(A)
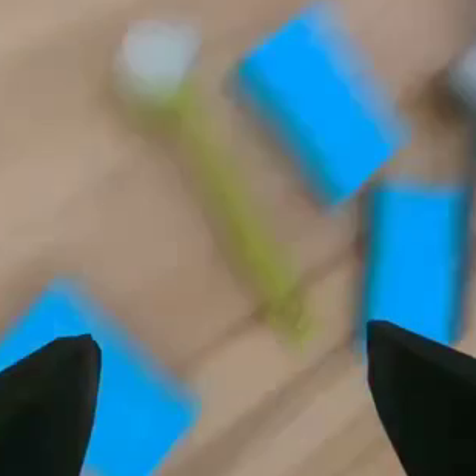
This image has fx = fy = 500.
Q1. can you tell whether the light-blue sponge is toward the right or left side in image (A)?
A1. Right

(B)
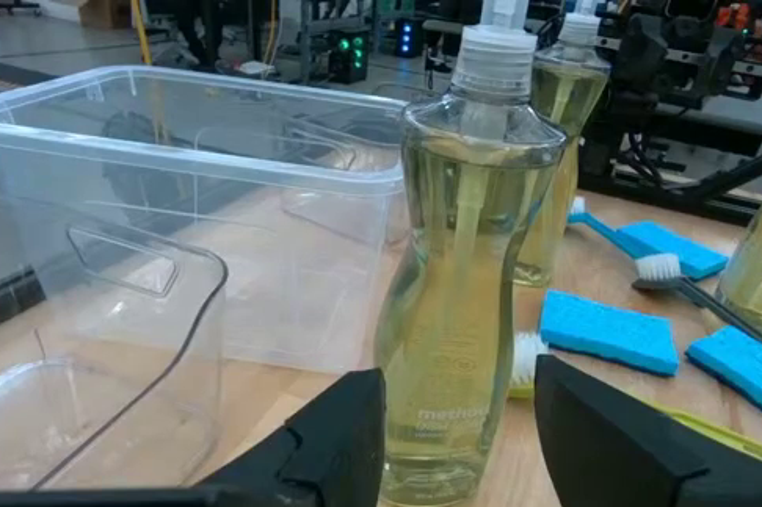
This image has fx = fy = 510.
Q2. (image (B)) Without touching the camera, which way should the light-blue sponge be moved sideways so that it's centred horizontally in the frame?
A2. Left

